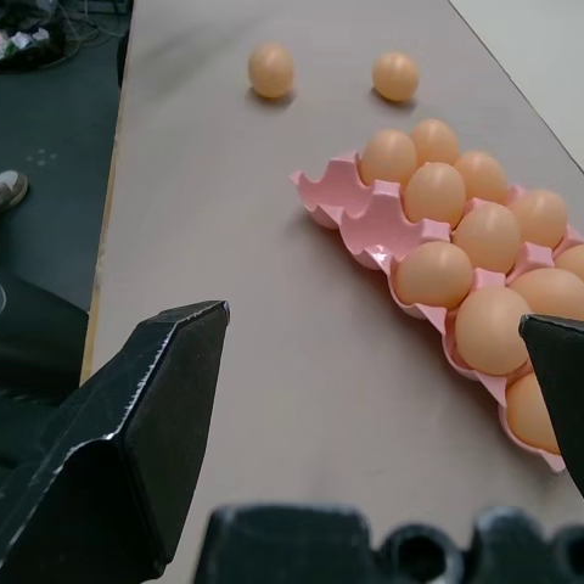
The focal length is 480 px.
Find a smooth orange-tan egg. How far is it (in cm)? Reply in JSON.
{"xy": [433, 276], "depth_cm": 25.5}
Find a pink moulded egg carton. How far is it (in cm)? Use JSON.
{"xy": [377, 234], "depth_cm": 30.6}
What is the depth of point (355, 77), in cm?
46.7
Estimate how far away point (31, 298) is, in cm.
43.3
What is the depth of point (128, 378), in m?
0.064
